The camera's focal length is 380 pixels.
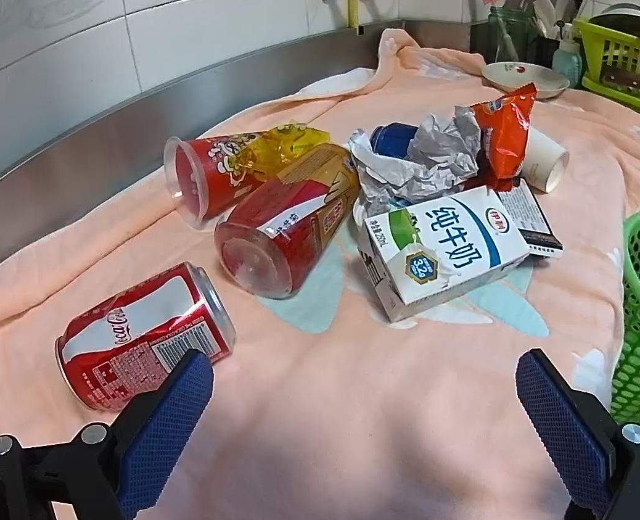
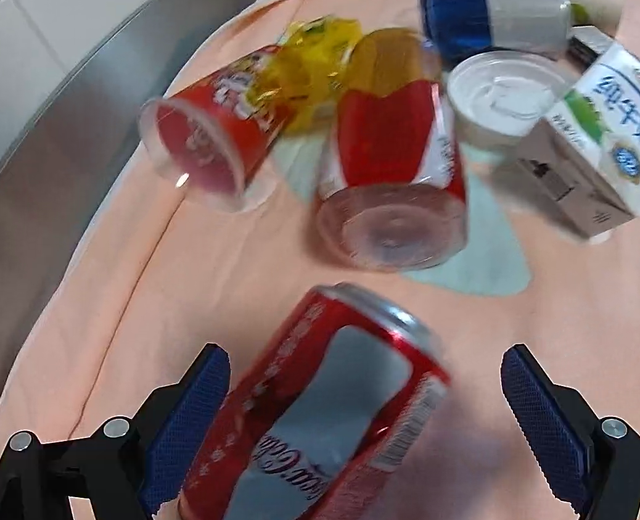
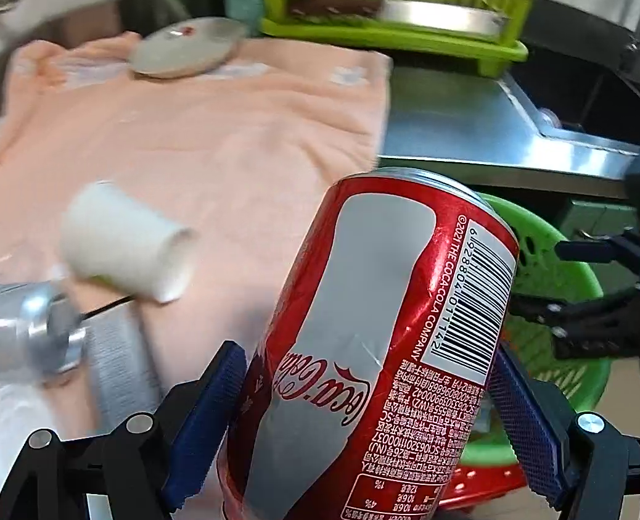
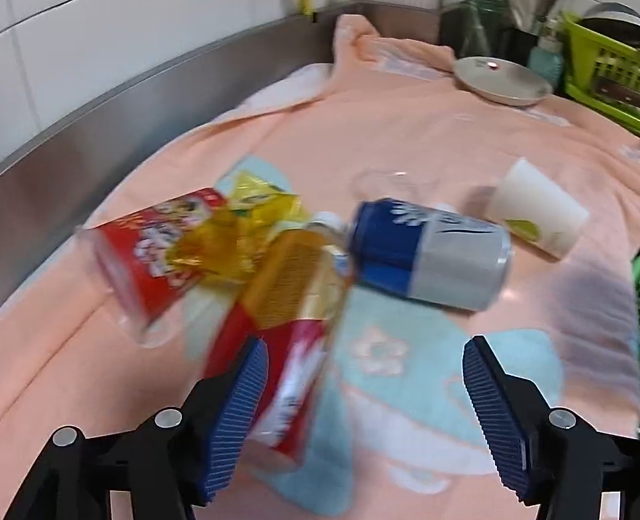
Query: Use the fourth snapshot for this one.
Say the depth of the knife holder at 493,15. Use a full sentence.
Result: The image puts the knife holder at 493,15 at a depth of 583 millimeters.
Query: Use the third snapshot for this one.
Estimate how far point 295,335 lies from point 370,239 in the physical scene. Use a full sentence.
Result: Measured in 3D, the distance from point 370,239 to point 295,335 is 31 millimeters.
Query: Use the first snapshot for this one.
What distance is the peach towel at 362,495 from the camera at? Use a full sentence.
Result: The peach towel at 362,495 appears at a camera distance of 169 millimeters.
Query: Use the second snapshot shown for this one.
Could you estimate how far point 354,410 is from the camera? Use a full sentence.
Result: Point 354,410 appears at a camera distance of 109 millimeters.
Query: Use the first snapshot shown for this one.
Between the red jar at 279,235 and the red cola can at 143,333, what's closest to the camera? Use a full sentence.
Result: Depth-wise, of the red jar at 279,235 and the red cola can at 143,333, the nearer is the red cola can.
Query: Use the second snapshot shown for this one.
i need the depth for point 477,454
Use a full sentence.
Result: The range from the camera to point 477,454 is 134 millimeters.
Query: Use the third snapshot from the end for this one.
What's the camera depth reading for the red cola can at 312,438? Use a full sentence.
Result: From where the picture was taken, the red cola can at 312,438 is about 108 millimeters away.
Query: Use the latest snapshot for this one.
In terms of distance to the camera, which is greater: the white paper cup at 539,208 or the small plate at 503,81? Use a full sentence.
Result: For the white paper cup at 539,208 versus the small plate at 503,81, the deeper object is the small plate.
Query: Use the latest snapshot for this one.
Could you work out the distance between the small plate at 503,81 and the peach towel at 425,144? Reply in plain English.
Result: Straight-line distance, the small plate at 503,81 to the peach towel at 425,144: 321 millimeters.
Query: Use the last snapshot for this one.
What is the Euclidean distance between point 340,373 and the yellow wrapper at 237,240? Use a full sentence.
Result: The real-world distance between point 340,373 and the yellow wrapper at 237,240 is approximately 113 millimeters.
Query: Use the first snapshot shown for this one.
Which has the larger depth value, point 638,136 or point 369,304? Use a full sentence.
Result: Of the two, point 638,136 and point 369,304, the farther is point 638,136.
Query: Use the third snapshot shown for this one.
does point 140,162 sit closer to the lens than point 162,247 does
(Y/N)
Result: N.
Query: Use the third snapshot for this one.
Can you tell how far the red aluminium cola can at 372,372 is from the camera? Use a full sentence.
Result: The camera sees the red aluminium cola can at 372,372 at a depth of 82 millimeters.
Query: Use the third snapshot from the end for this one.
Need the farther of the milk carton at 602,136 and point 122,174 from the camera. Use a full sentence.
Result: Looking at the milk carton at 602,136 and point 122,174, the one further back is point 122,174.
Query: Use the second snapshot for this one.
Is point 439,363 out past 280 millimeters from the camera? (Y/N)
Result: N.
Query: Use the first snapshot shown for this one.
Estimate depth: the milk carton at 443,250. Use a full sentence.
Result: The milk carton at 443,250 lies at roughly 238 millimeters from the camera.
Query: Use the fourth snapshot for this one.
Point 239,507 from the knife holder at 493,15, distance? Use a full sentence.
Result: The Euclidean distance from point 239,507 to the knife holder at 493,15 measures 839 millimeters.
